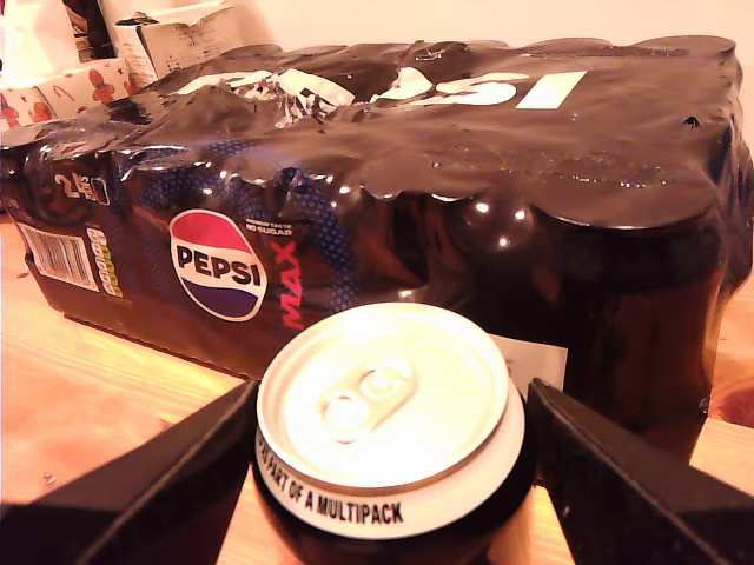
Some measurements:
Operator: Is the can lid @ (385,393)'s width bigger than 0.1 meters? Return a boolean.
Robot: False
Operator: How much distance separates the camera from the can lid @ (385,393)? Use a full sentence.
Robot: The distance between the camera and the can lid @ (385,393) comes out to 0.111 meters.
